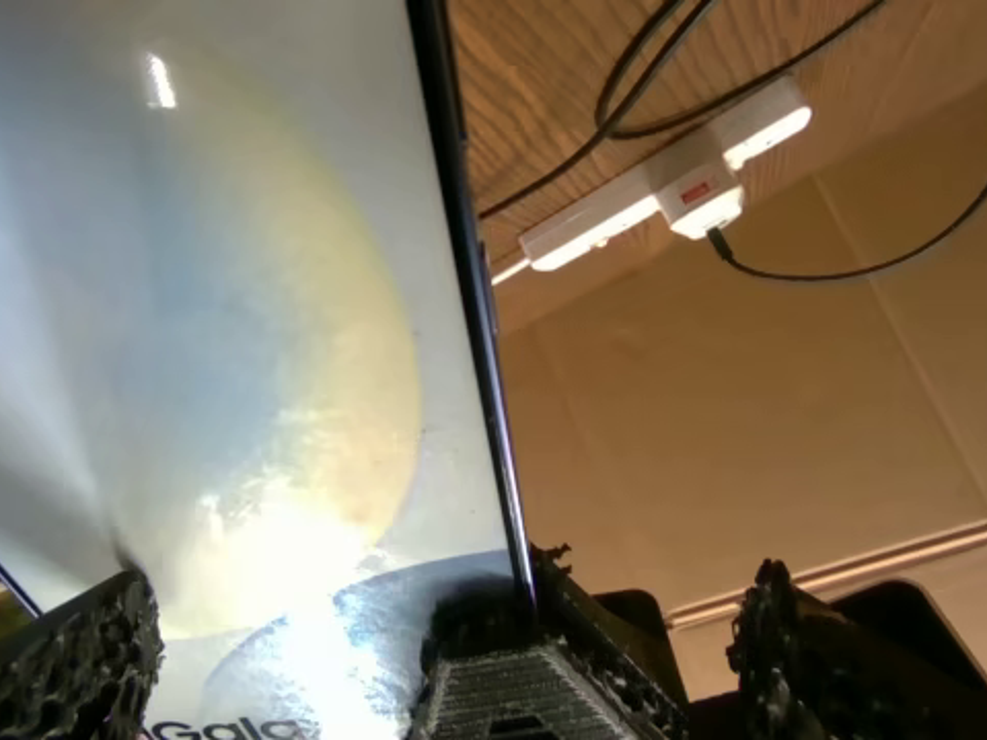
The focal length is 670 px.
- Once the picture is rotated 180 degrees, which would have the smaller top-origin y pixel value, the white adapter at pixel 679,183 or the phone at pixel 151,311?
- The phone
- If you ran np.fliplr on the photo, which side would the phone at pixel 151,311 appear on, right or left?
- Right
- Turn the image a quarter turn counterclockwise. Which of the white adapter at pixel 679,183 or the phone at pixel 151,311 would then be further right?
- The phone
- If the white adapter at pixel 679,183 were pushed directly away from the centre of the photo, which way would it move in the image, right or left?
- Right
- A cursor meant for the white adapter at pixel 679,183 was placed on the phone at pixel 151,311 by mistake. Which direction, as seen in this photo, corrects it: left or right?
- Right
